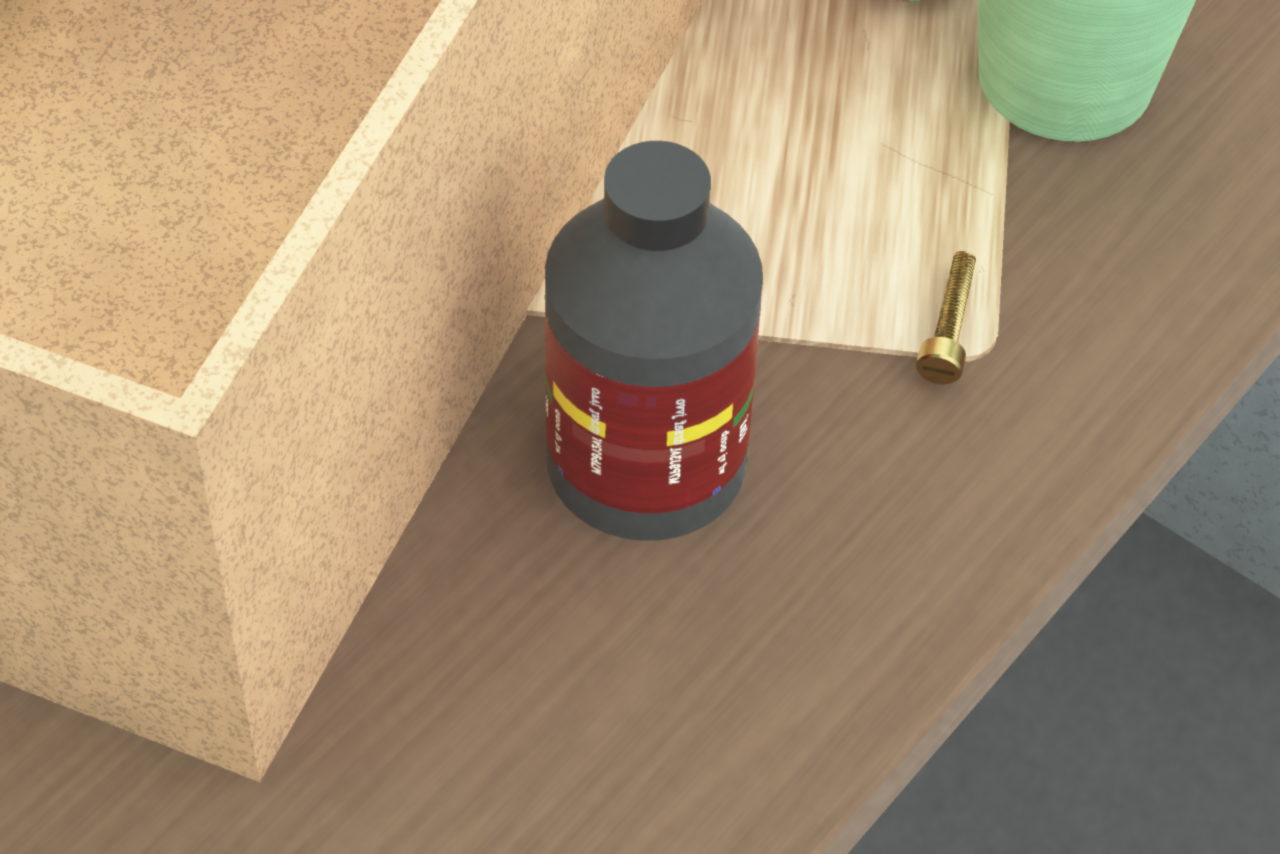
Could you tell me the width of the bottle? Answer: 62 mm
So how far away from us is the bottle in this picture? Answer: 770 mm
